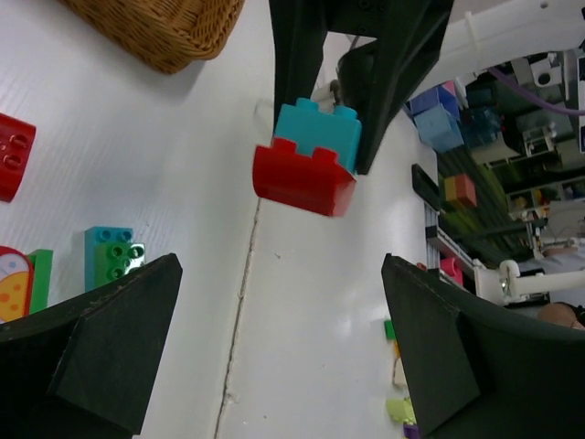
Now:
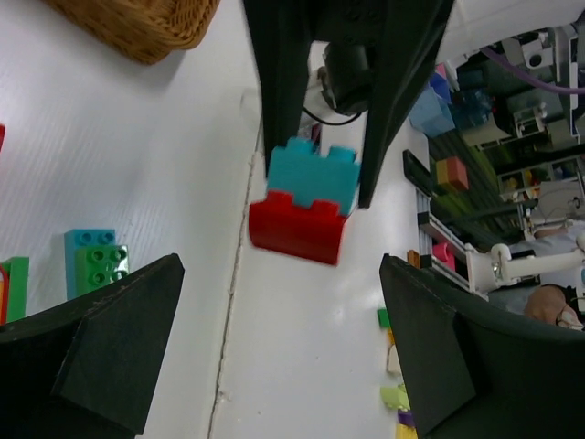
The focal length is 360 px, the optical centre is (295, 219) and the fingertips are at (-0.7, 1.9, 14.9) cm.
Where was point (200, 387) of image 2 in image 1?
[208, 387]
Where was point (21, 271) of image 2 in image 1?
[45, 263]
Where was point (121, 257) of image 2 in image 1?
[138, 254]
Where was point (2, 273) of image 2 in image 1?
[28, 264]
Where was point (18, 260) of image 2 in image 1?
[43, 252]
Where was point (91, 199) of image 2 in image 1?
[111, 199]
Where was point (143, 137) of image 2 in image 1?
[161, 143]
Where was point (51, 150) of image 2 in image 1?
[76, 151]
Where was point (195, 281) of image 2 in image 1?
[204, 282]
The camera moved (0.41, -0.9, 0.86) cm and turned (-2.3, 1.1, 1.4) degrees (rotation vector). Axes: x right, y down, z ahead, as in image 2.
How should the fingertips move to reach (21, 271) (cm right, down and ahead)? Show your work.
Same point in image 1: (45, 263)
Lens distortion: small
Corrected for the turn = (45, 263) rotated by (2.3, -1.1, -1.4) degrees = (37, 255)
Disparity in x = 37 − 21 = 16 px
Pixels from centre = 37 − 295 = -258 px
Depth = (focal length × move right − pixels from centre × move ahead) ÷ disparity = (360 × 0.41 − (-258) × 0.86) ÷ 16 = (147.6 − (-221.88)) ÷ 16 = 369.48 ÷ 16 = 23.1 cm
Right of the camera ≈ -17.9 cm
Down from the camera ≈ 3.3 cm
Offset = (right, down, depth) − fingertips = (-17.9, 3.3, 23.1) − (-0.7, 1.9, 14.9) = (-17.2, 1.4, 8.2) cm
Would closing now pinch that exact spot? no
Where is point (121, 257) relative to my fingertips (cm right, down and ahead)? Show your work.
Same point in image 1: (138, 254)
Lens distortion: small
Corrected for the turn = (138, 254) rotated by (2.3, -1.1, -1.4) degrees = (131, 244)
Disparity in y = 244 − 257 = -13 px
Pixels from centre = 244 − 219 = 25 px
Depth = (focal length × move down − pixels from centre × move ahead) ÷ disparity = (360 × (-0.9) − 25 × 0.86) ÷ (-13) = (-324 − 21.5) ÷ (-13) = -345.5 ÷ (-13) = 26.6 cm
Right of the camera = (x − centre x) × depth ÷ focal length = (121 − 295) × 26.6 ÷ 360 = -12.9 cm
Down from the camera = (y − centre y) × depth ÷ focal length = (257 − 219) × 26.6 ÷ 360 = 2.8 cm
Offset = (right, down, depth) − fingertips = (-12.9, 2.8, 26.6) − (-0.7, 1.9, 14.9) = (-12.2, 0.9, 11.7) cm
Would closing now pinch that exact spot? no
